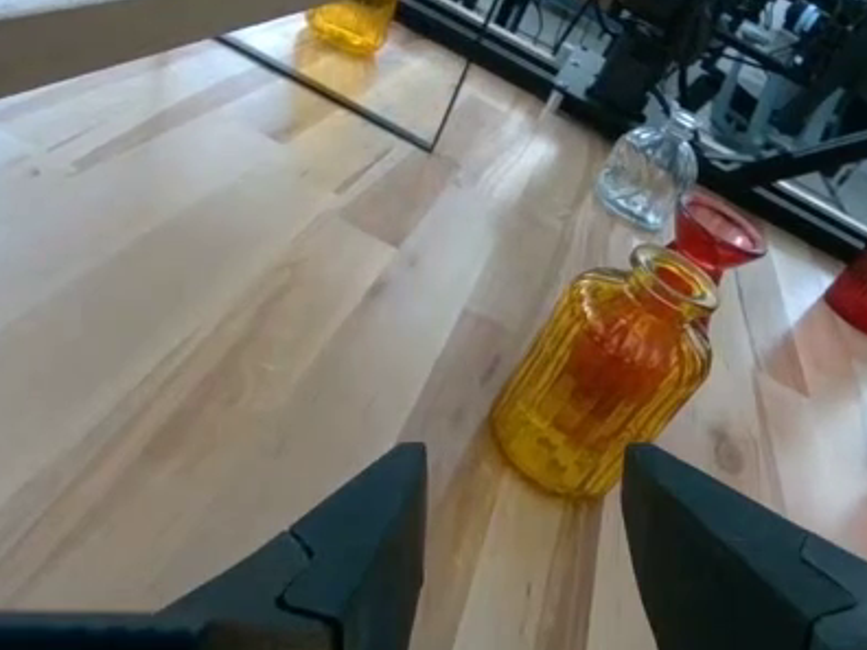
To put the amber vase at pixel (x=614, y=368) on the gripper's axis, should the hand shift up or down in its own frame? down
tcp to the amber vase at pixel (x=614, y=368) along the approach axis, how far around 0.136 meters
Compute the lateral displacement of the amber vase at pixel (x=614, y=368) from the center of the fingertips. right: 0.039 meters
